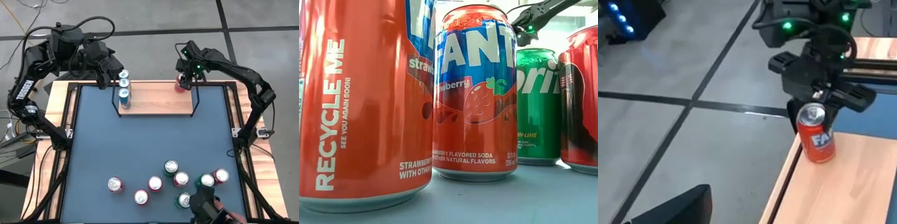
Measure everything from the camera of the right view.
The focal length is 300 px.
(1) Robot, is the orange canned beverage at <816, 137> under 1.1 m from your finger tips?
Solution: yep
